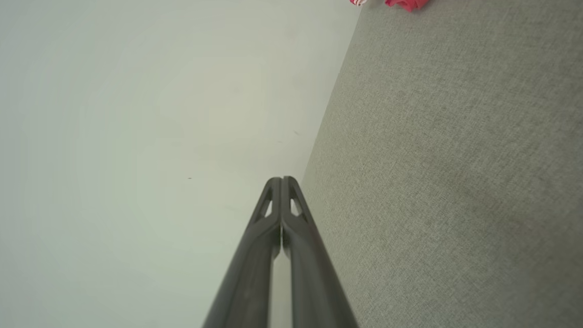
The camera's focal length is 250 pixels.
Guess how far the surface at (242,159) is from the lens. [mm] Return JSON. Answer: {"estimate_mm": 626}
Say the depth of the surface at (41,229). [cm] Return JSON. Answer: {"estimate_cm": 59.8}
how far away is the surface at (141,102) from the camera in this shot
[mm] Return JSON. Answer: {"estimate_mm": 557}
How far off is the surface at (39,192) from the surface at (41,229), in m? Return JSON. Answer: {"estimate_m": 0.101}
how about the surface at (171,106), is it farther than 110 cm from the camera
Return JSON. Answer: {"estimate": false}
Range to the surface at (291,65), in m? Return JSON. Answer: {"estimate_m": 0.551}
